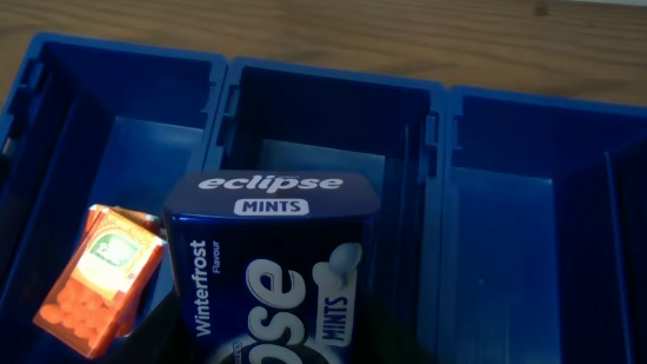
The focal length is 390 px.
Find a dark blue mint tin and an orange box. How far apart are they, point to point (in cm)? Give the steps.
Dark blue mint tin: at (274, 269), depth ≈ 6.6 cm
Orange box: at (102, 286), depth ≈ 17.8 cm
Offset across the image ≈ 9.0 cm
Depth offset = 17.8 − 6.6 = 11.2 cm
Straight-line distance = √(offset across the image² + depth offset²) = √(9.0² + 11.2²) = 14.4 cm
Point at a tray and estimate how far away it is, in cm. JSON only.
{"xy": [497, 222], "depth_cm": 22.5}
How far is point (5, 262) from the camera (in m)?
0.175
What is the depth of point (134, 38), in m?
0.284
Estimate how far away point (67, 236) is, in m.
0.213
